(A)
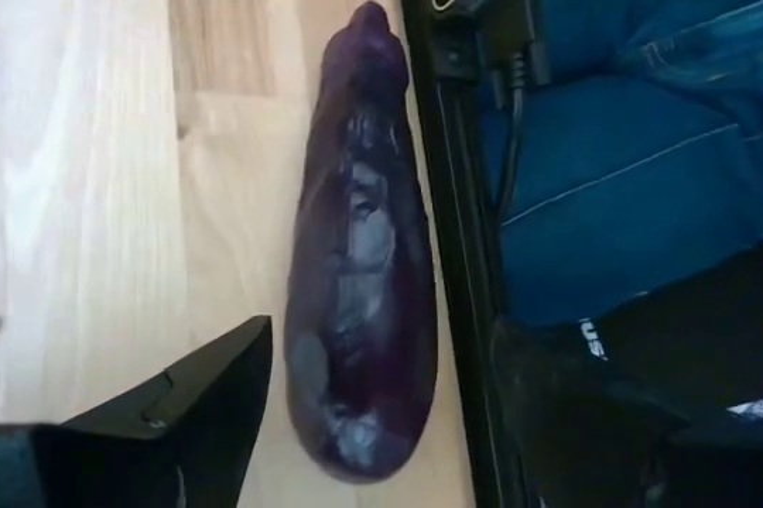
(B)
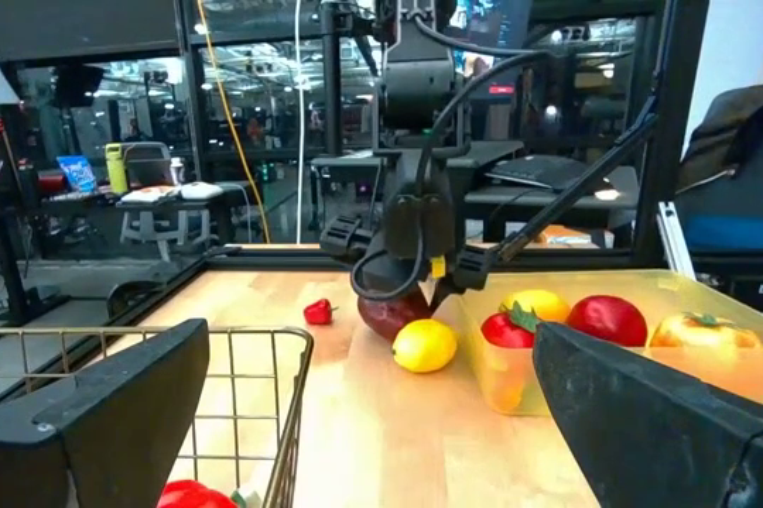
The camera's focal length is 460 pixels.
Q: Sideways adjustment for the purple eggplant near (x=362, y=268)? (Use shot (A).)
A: left by 0.1 inches
